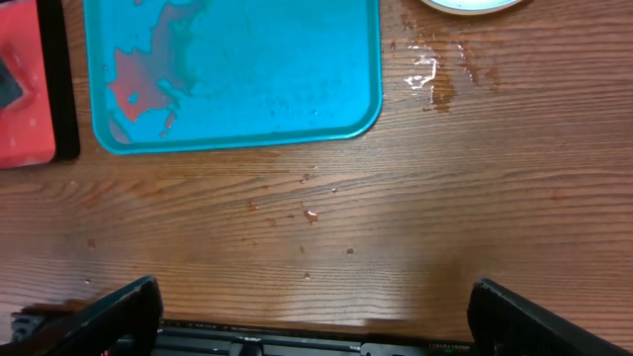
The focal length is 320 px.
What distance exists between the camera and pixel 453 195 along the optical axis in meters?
0.373

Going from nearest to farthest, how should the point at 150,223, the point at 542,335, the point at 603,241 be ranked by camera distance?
the point at 542,335 → the point at 603,241 → the point at 150,223

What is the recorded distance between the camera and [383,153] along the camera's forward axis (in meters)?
0.389

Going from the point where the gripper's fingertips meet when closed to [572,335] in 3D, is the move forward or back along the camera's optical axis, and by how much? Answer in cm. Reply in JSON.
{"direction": "back", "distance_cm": 3.4}

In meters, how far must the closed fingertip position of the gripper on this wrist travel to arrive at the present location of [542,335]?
0.056

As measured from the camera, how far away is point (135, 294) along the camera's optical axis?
3.24 inches

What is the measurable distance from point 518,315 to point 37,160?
0.635 meters

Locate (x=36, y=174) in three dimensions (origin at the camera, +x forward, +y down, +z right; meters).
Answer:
(0.506, -0.004, -0.442)

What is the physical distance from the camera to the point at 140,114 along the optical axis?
0.459 m

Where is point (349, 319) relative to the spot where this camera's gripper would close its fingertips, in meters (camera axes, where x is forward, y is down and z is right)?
(0.309, 0.146, 0.046)

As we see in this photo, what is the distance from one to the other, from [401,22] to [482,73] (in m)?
0.112

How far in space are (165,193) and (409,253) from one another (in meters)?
0.341

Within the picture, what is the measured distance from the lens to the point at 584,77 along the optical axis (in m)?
0.342

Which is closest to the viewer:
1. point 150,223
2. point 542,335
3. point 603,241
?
point 542,335

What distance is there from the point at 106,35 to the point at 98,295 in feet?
1.282

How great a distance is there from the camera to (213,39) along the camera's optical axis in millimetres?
432

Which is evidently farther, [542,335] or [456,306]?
[456,306]

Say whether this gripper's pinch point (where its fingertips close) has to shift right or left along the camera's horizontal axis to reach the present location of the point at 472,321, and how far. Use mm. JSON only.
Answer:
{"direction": "right", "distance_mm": 47}

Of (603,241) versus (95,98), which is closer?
(603,241)

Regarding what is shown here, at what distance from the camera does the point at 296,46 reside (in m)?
0.408

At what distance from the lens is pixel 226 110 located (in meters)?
0.431

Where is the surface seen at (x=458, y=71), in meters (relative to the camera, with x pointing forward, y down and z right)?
(0.369, -0.121, 0.167)

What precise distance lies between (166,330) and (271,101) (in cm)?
34.7

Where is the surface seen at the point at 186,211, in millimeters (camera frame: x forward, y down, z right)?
(449, 48, -178)

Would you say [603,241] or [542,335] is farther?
[603,241]

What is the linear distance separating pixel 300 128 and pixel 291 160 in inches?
1.70

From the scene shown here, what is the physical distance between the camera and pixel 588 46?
0.340m
